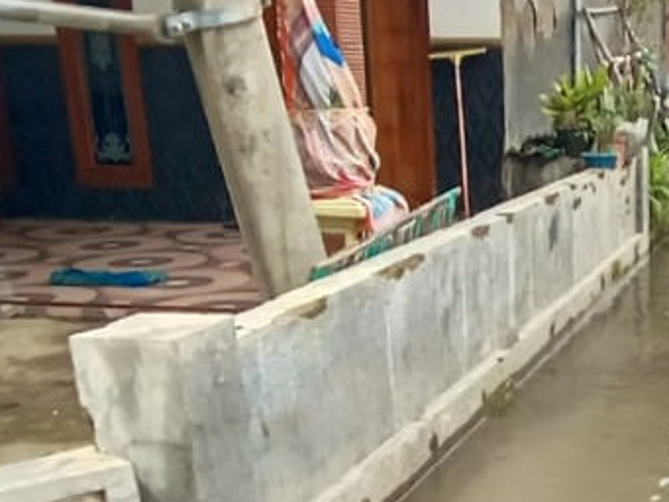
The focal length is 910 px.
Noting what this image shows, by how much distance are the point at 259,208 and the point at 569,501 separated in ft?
5.22

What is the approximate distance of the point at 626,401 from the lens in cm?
430

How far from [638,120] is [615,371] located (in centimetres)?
312

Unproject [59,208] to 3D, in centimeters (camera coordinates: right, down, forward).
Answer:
(-171, -33, 741)

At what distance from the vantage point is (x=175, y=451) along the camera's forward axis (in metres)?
2.67

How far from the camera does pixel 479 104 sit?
661 cm

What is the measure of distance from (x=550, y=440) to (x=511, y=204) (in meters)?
1.31

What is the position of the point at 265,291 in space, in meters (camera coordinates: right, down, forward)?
(-0.20, 0.14, 3.76)

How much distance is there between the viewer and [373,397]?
350 cm

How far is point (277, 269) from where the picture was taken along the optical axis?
370 centimetres

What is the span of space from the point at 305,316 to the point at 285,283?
62 centimetres

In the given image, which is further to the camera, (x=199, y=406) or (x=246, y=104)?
(x=246, y=104)

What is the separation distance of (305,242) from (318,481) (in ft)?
2.99

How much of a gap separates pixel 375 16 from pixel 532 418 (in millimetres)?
3525

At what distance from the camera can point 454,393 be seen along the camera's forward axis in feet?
13.2

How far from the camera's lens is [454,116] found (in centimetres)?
671

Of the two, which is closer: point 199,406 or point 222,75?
point 199,406

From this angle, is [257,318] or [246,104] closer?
[257,318]

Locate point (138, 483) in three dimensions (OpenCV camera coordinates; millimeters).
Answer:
(-434, 585, 2727)

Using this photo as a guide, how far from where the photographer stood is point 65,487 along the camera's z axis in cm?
264

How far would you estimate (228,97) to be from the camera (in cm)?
352
